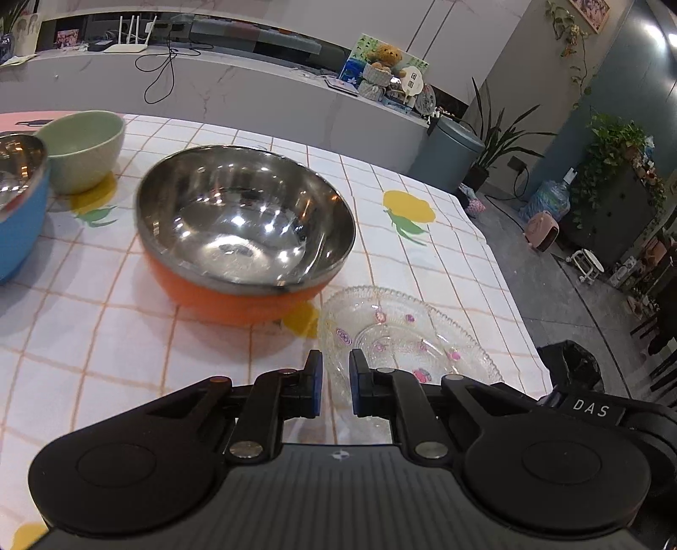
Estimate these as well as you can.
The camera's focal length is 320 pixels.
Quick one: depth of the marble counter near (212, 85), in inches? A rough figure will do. ~41 in
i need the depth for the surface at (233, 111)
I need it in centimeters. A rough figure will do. ~114 cm
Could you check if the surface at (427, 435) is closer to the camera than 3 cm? no
